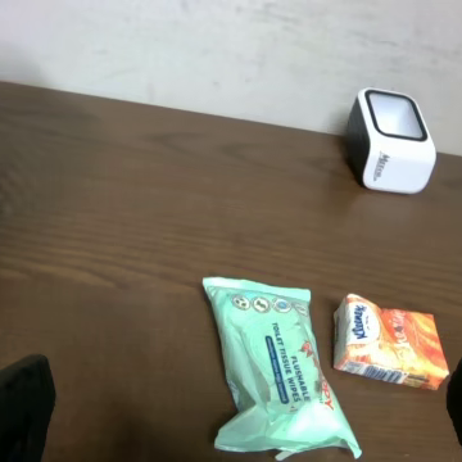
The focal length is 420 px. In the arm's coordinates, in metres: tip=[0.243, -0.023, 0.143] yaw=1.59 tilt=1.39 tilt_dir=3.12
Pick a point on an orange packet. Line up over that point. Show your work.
Orange packet: at (386, 345)
Spot straight below the gripper: below the image
Offset right in the image ≈ 0.120 m
Offset up in the image ≈ 0.123 m
Image right, in the arm's axes = (cos(yaw), sin(yaw)) = (cos(1.59), sin(1.59)) = (-0.019, 1.000)
Image up, in the arm's axes = (-sin(yaw), cos(yaw)) = (-1.000, -0.019)
Move = offset right × image right + offset up × image up = 0.120 × (-0.019, 1.000) + 0.123 × (-1.000, -0.019) = (-0.125, 0.118) m
Goal = tip + move = (0.243, -0.023) + (-0.125, 0.118) = (0.118, 0.095) m
Length of the move = √((-0.125)² + 0.118²) = 0.172 m
Lined up before the move (within 0.02 m)? 0.172 ≥ 0.02, so no
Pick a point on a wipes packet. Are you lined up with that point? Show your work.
Wipes packet: at (289, 419)
Spot straight below the gripper: below the image
Offset right in the image ≈ 0.050 m
Offset up in the image ≈ 0.066 m
Image right, in the arm's axes = (cos(yaw), sin(yaw)) = (cos(1.59), sin(1.59)) = (-0.019, 1.000)
Image up, in the arm's axes = (-sin(yaw), cos(yaw)) = (-1.000, -0.019)
Move = offset right × image right + offset up × image up = 0.050 × (-0.019, 1.000) + 0.066 × (-1.000, -0.019) = (-0.067, 0.049) m
Goal = tip + move = (0.243, -0.023) + (-0.067, 0.049) = (0.176, 0.026) m
Length of the move = √((-0.067)² + 0.049²) = 0.083 m
Lined up (within 0.02 m)? 0.083 ≥ 0.02, so no
